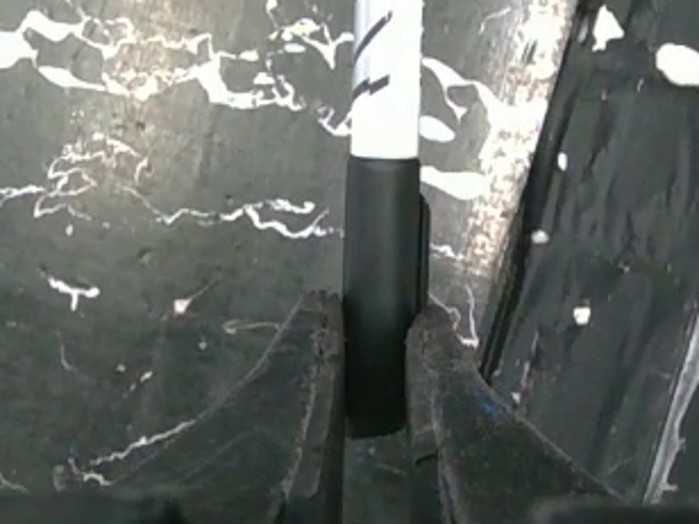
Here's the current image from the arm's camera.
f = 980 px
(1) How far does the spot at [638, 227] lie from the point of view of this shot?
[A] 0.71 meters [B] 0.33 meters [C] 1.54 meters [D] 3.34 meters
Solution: B
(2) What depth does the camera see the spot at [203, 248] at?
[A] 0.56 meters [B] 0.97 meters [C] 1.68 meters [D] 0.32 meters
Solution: D
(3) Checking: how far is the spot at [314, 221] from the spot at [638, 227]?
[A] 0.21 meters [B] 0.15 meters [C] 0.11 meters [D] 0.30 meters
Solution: C
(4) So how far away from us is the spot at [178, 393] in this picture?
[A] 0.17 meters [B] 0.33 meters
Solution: B
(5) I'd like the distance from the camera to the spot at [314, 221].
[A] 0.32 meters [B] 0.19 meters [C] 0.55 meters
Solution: A
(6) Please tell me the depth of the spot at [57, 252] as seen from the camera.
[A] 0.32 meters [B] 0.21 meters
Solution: A
